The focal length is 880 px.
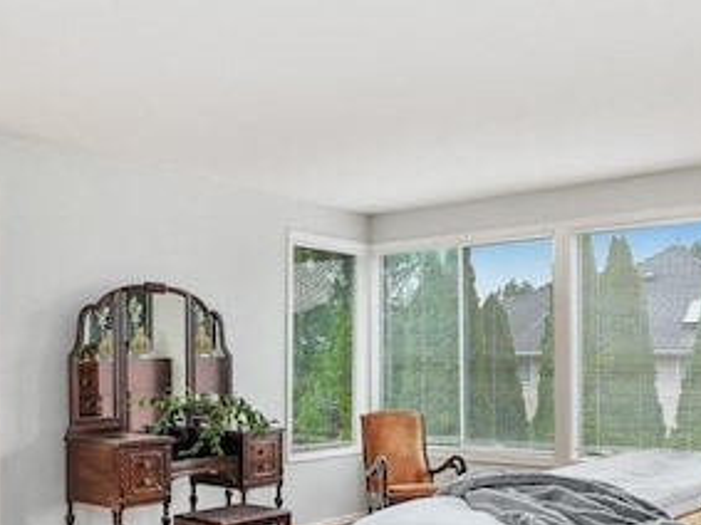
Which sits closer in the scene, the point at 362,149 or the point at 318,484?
the point at 362,149

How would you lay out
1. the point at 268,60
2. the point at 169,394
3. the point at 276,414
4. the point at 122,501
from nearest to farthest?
the point at 268,60 < the point at 122,501 < the point at 169,394 < the point at 276,414

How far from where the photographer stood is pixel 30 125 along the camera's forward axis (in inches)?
171

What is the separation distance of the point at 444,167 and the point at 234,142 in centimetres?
132

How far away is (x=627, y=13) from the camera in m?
3.12

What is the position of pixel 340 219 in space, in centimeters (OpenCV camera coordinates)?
(-9, -31, 674)

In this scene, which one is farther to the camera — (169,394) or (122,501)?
(169,394)

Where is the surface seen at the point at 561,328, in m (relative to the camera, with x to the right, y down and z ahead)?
(1.39, 0.45, 5.94)

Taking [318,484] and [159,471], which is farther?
[318,484]

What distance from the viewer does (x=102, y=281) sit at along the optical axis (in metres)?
4.88

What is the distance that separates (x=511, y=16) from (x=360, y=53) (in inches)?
23.7

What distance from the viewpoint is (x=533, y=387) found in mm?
6101

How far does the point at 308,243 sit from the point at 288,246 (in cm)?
24

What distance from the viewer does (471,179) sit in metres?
5.70

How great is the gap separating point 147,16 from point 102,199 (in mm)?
2082

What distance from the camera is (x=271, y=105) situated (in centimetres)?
409

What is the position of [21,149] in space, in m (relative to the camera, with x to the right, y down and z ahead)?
(-1.71, -0.58, 4.56)

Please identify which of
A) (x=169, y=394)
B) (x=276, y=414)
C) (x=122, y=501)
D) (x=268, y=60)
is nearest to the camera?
(x=268, y=60)

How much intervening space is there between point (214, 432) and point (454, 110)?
2.15 meters

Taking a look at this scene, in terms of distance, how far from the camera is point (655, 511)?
2.51 meters

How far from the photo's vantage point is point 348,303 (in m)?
6.82

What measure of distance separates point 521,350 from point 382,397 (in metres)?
1.26

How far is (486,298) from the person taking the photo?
6.43 metres
